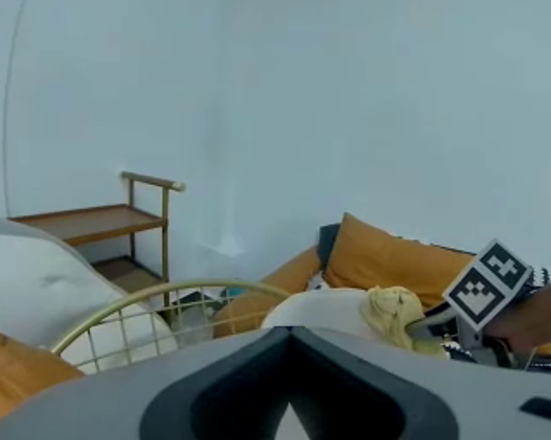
depth reading for the point at (x=156, y=213):
112.7 cm
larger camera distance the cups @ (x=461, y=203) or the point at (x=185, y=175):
no cups in view
white seat (x, y):
(x=310, y=308)
est. distance the point at (x=301, y=16) to the point at (x=253, y=114):
52.8 cm
